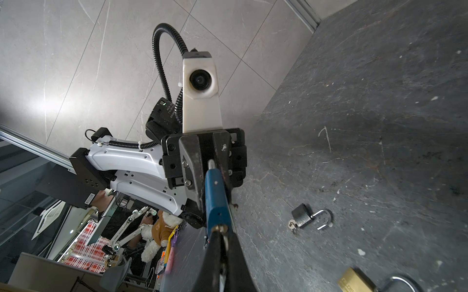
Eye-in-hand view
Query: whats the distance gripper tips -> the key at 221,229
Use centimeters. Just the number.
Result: 1.4
